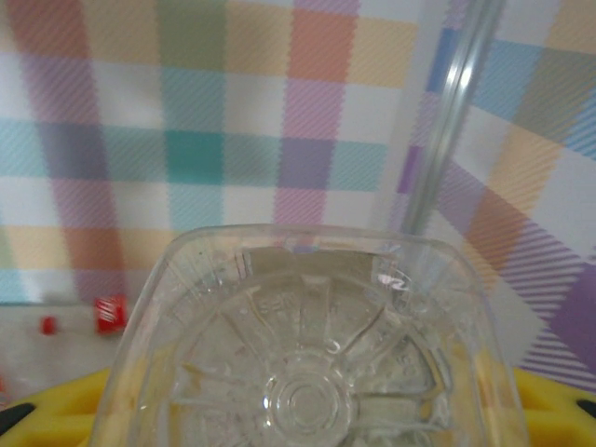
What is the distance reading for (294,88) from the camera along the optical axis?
534mm

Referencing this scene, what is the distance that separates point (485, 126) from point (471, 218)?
131 mm

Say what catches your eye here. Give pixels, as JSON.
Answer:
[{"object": "clear bottle", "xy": [306, 354]}]

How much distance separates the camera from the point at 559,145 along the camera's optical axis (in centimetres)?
39.3

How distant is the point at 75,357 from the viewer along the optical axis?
1.904 ft

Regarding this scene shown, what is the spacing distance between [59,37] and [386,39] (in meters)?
0.435

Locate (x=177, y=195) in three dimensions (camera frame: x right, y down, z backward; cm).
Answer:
(-18.9, -4.8, -59.6)

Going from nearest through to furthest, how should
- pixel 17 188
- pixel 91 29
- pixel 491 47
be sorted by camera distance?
1. pixel 91 29
2. pixel 491 47
3. pixel 17 188

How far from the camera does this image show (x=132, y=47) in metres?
0.478

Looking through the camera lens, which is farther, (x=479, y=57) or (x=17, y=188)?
(x=17, y=188)

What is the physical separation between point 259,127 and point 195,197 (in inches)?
6.25

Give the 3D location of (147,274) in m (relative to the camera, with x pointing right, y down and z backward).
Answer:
(-0.268, 0.091, -0.669)

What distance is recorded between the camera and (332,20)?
1.620ft

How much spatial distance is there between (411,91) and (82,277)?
0.642 m

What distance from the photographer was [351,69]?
53.0cm

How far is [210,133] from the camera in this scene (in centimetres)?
55.2

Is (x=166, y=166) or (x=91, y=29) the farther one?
(x=166, y=166)

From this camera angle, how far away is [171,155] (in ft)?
1.841
